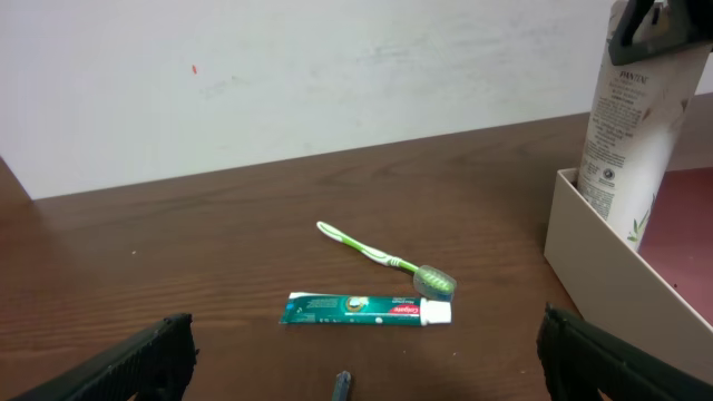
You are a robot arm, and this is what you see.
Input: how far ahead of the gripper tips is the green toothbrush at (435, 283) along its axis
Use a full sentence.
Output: The fingertips would draw level with the green toothbrush at (435, 283) after a forward move of 17.4 centimeters.
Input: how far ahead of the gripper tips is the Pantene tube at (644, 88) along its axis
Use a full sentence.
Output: The fingertips would draw level with the Pantene tube at (644, 88) after a forward move of 14.2 centimeters.
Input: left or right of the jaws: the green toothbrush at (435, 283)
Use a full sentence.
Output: Aligning the TCP with the green toothbrush at (435, 283) requires a shift to the right.
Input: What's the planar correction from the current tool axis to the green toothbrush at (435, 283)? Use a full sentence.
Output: The alignment correction needed for the green toothbrush at (435, 283) in gripper coordinates is 6.4 centimeters to the right and 12.5 centimeters down.
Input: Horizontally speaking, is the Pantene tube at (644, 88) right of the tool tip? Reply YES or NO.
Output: YES
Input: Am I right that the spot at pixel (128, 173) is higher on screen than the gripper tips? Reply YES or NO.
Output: YES.
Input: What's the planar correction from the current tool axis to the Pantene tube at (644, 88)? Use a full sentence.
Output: The sideways and vertical offset from the gripper's axis to the Pantene tube at (644, 88) is 16.4 centimeters to the right and 4.0 centimeters up.
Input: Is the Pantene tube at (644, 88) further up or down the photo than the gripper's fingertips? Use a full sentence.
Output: The Pantene tube at (644, 88) is further up in the photo.
